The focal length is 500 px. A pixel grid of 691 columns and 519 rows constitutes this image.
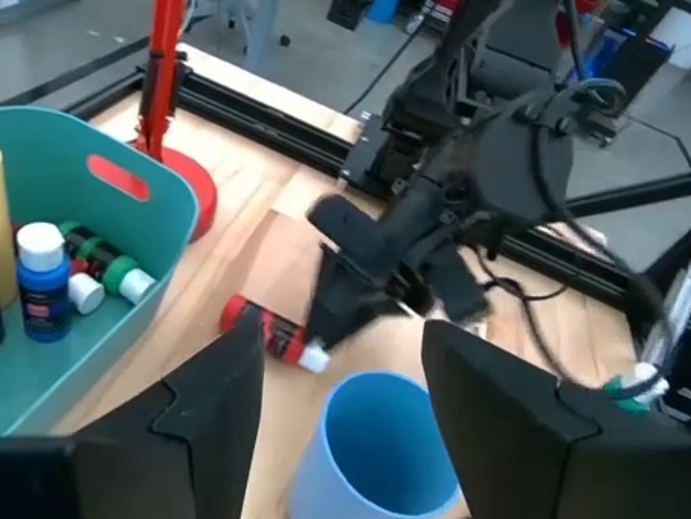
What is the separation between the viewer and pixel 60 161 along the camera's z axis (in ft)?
1.283

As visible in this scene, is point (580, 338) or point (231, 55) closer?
point (580, 338)

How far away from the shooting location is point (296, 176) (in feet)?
2.101

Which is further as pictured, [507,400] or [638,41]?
[638,41]

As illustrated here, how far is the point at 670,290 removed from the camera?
628mm

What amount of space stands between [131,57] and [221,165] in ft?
7.125

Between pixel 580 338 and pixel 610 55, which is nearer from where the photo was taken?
pixel 580 338

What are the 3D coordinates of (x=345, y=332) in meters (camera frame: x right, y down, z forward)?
(-0.001, 0.060, 0.412)

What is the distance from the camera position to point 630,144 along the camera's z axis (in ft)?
13.075

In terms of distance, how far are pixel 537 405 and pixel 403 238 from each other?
302mm

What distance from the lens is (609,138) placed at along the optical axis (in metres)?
3.793

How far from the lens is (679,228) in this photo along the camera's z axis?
3103 millimetres

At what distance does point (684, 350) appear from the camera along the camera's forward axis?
684 mm

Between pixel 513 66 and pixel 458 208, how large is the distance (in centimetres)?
11.0

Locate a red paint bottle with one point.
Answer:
(272, 335)

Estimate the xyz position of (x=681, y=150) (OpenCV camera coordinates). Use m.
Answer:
(2.685, -0.877, 4.195)

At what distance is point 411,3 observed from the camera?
416.1 centimetres

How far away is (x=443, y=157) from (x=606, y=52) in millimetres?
4038
